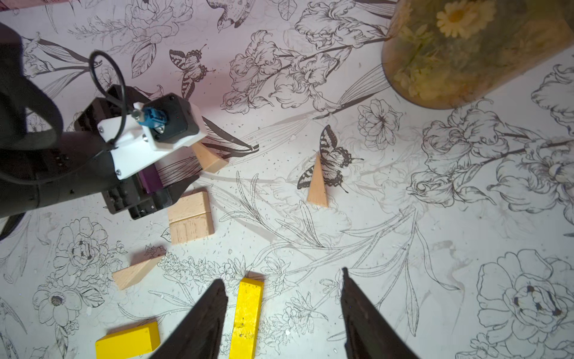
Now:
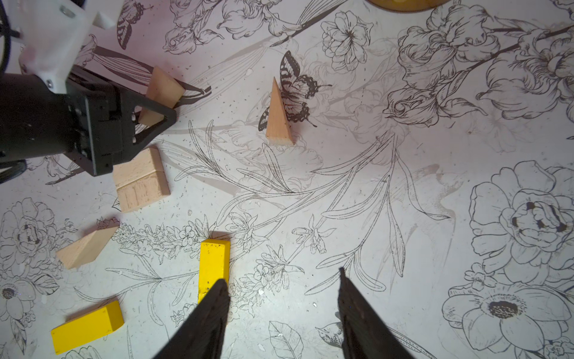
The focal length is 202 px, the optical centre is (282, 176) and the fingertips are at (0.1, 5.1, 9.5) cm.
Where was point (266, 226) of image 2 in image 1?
[297, 274]
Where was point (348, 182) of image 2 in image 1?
[372, 245]
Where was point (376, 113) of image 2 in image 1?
[401, 189]
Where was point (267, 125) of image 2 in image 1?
[307, 186]
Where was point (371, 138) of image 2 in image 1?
[395, 210]
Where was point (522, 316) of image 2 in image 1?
out of view
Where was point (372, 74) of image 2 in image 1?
[399, 155]
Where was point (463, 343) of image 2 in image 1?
out of view
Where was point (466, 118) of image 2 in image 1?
[477, 204]
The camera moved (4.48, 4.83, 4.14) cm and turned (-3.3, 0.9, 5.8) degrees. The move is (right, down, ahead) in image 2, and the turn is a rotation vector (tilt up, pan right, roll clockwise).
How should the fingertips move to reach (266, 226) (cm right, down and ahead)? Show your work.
In image 1: (297, 274)
Lens distortion: small
Corrected for the turn = (297, 274) rotated by (3.3, -0.9, -5.8) degrees = (302, 258)
Disparity in x = 302 - 266 = 36 px
Pixels from centre = 302 - 282 = 20 px
Depth = (focal length * move right - pixels from centre * move ahead) / disparity = (202 * 4.48 - 20 * 4.14) / 36 = (904.96 - 82.8) / 36 = 822.16 / 36 = 22.8 cm
Right of the camera: about -1.9 cm
Down from the camera: about 5.4 cm
Offset = (right, down, depth) - fingertips = (-1.9, 5.4, 22.8) - (0.1, 5.1, 9.5) = (-2.0, 0.3, 13.3) cm
If I closed now, would that point be between the fingertips? no
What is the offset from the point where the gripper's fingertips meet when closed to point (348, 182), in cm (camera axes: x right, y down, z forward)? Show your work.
In image 1: (372, 245)
Lens distortion: small, but non-square pixels can throw off triangulation
Depth by eye: about 21.7 cm
Right of the camera = (x - centre x) * depth / focal length = (348 - 282) * 21.7 / 202 = 7.1 cm
Down from the camera = (y - centre y) * depth / focal length = (182 - 176) * 21.7 / 202 = 0.6 cm
Offset = (right, down, depth) - fingertips = (7.1, 0.6, 21.7) - (0.1, 5.1, 9.5) = (7.0, -4.5, 12.2) cm
If I closed now, would that point be between the fingertips? no
